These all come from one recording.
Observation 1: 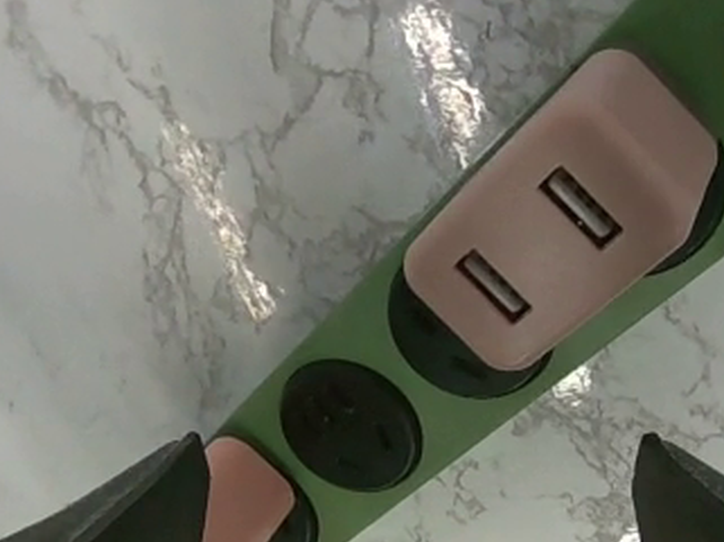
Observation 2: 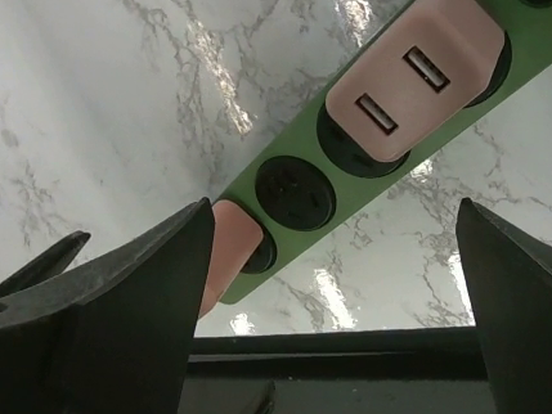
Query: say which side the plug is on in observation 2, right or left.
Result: Right.
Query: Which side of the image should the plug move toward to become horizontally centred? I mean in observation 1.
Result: Left.
